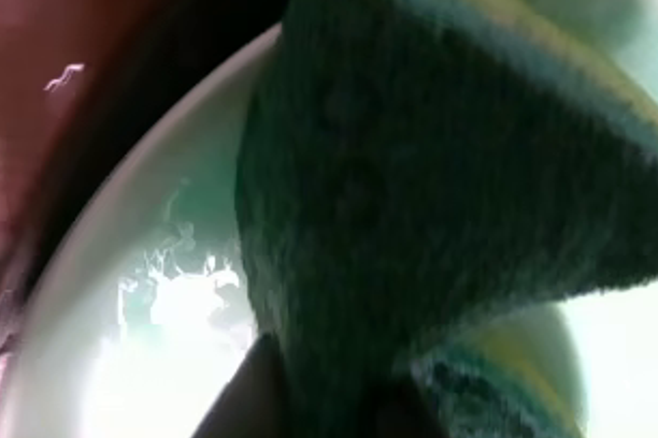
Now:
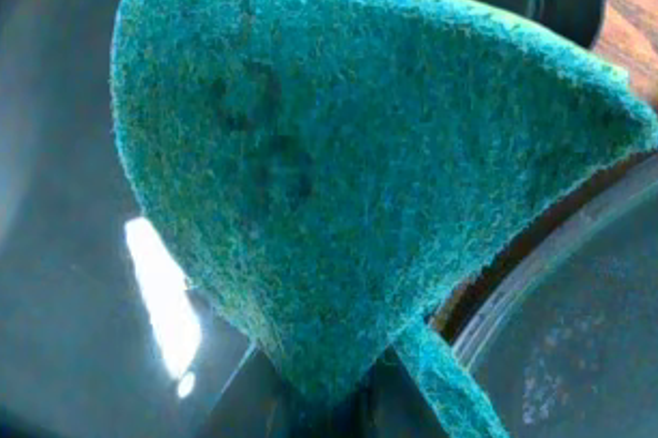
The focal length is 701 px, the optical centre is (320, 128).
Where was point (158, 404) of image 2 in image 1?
out of view
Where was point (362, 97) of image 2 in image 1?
moved
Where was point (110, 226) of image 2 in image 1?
out of view
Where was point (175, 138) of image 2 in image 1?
moved
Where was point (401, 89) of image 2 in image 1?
moved
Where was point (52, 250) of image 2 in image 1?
out of view
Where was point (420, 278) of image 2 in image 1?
moved
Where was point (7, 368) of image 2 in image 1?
out of view
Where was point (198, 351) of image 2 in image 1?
out of view
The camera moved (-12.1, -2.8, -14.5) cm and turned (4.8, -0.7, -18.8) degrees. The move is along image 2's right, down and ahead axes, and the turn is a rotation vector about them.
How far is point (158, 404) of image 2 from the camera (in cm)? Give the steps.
Match in image 1: out of view, so can't triangulate
Estimated depth ≈ 26.9 cm
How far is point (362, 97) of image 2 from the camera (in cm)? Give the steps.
Match in image 1: it moved, so can't triangulate
Estimated depth ≈ 7.5 cm
